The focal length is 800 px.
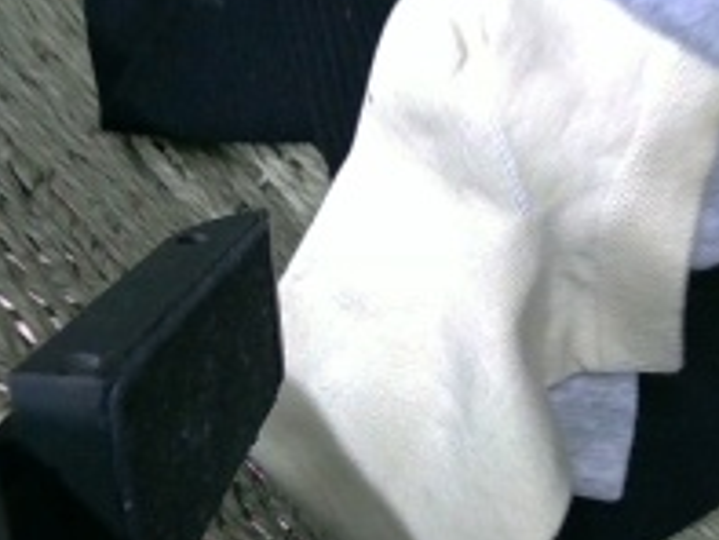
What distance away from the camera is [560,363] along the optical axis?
170mm

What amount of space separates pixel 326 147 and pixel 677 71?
9.0cm

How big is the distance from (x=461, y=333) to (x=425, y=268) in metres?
0.01

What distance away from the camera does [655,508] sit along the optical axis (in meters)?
0.18

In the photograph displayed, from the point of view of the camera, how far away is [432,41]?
14.8cm

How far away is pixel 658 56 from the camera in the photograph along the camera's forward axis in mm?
142

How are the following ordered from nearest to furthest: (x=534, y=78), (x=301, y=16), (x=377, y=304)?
(x=534, y=78) < (x=377, y=304) < (x=301, y=16)

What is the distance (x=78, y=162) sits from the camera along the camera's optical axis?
9.21 inches

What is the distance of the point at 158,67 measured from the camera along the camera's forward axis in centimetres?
21.0

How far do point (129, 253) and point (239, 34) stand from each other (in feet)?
0.22

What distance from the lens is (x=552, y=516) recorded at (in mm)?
149

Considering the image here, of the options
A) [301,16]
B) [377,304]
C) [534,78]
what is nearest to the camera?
[534,78]

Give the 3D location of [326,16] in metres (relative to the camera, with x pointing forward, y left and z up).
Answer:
(0.195, 0.008, 0.062)

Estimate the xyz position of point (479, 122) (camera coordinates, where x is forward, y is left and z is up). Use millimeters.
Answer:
(147, -23, 28)

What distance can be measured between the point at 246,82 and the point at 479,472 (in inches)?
4.39

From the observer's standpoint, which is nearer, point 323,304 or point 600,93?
point 600,93

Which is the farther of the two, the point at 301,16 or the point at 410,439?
the point at 301,16

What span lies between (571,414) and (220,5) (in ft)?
0.43

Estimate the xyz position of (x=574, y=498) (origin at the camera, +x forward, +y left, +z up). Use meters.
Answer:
(0.186, -0.051, -0.054)

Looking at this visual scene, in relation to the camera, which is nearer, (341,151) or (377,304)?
(377,304)

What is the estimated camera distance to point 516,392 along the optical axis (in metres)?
0.15

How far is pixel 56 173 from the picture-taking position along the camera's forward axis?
23.6 cm

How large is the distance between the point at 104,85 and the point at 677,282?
0.493ft
